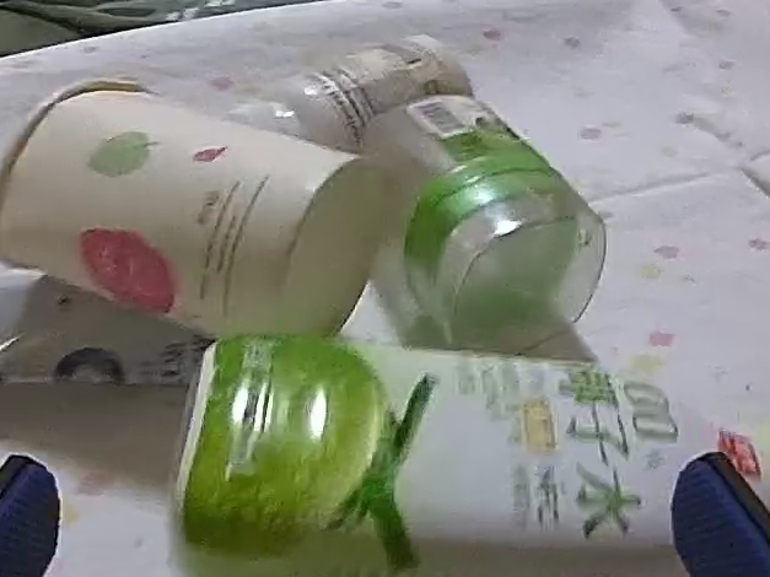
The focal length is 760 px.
Is the white bottle at (x=324, y=106) nearer to the camera than the green-labelled jar at (x=501, y=251), or the other way round?
=> The green-labelled jar
The paper cup: how wide in centimeters? No need to be exact.
=> 5 centimetres
How far into the scene is the paper cup, counting from the camera in centimeters? No need to be exact.
=> 17 centimetres
How far is the green-labelled jar at (x=501, y=251) away from the white bottle at (x=324, y=106) in centimeters? No need to be exact.
=> 8 centimetres
